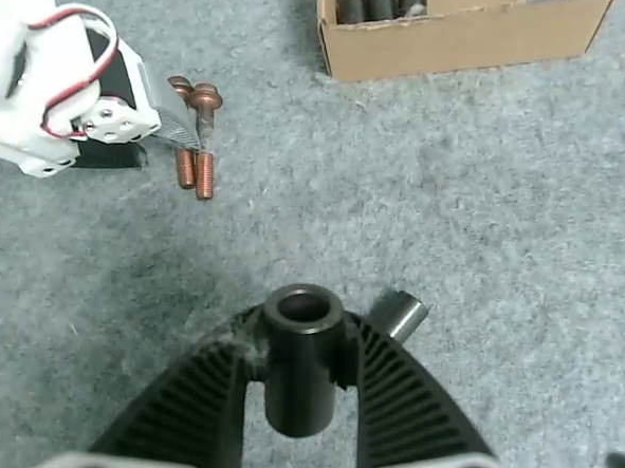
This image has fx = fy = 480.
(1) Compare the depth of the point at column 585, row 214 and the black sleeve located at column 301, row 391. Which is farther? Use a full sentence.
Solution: In terms of distance to the camera, between the point at column 585, row 214 and the black sleeve located at column 301, row 391 the larger belongs to the point at column 585, row 214.
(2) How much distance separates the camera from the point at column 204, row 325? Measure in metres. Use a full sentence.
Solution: The point at column 204, row 325 sits 0.250 m from the camera.
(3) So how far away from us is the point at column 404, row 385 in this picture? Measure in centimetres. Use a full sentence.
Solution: From where the picture was taken, the point at column 404, row 385 is about 9.7 cm away.
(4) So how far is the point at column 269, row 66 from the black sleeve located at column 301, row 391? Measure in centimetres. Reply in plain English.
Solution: Straight-line distance, the point at column 269, row 66 to the black sleeve located at column 301, row 391: 24.6 cm.
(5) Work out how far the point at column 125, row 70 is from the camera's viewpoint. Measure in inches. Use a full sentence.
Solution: Looking through the camera, the point at column 125, row 70 is about 8.4 in away.
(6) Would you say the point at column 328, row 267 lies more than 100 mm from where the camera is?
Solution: Yep.
